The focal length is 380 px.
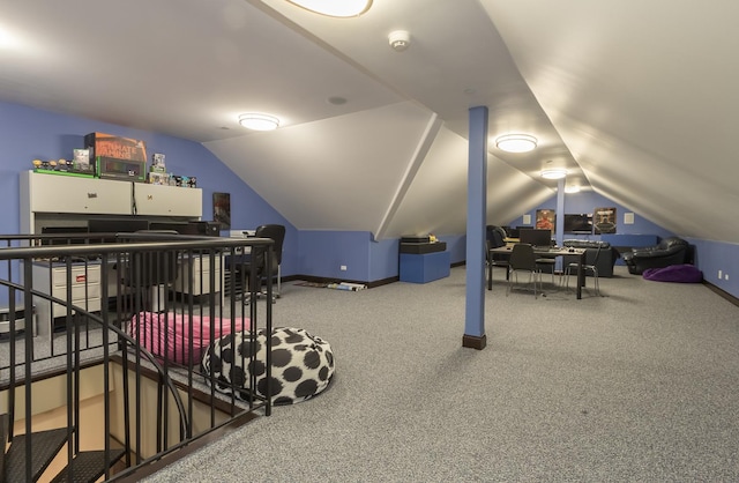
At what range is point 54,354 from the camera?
3.32 meters

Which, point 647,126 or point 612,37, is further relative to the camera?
point 647,126

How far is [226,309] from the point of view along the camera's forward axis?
17.4ft

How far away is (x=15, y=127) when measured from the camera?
4309 millimetres

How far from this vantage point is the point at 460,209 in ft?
28.0

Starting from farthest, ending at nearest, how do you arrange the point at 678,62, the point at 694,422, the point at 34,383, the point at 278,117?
1. the point at 278,117
2. the point at 34,383
3. the point at 694,422
4. the point at 678,62

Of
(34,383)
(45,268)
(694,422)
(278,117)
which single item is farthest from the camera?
(278,117)

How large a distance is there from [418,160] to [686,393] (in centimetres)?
374

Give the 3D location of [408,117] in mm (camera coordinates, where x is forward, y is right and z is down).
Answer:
(4605, 473, -1519)

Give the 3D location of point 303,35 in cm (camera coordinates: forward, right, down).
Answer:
(280, -49, -153)

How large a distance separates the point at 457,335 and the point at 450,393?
56.0 inches

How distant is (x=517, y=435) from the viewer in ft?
7.02

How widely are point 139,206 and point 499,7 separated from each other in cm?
475

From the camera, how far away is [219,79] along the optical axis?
3613mm

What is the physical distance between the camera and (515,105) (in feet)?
12.6

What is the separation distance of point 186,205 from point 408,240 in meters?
4.12

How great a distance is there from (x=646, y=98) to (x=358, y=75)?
232cm

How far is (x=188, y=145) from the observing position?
6000 mm

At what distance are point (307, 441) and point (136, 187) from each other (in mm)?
4284

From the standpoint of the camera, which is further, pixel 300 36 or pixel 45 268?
pixel 45 268

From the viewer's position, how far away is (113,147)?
185 inches

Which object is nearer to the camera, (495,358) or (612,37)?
(612,37)

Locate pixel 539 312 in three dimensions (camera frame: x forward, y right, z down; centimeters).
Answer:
(509, 230, 96)
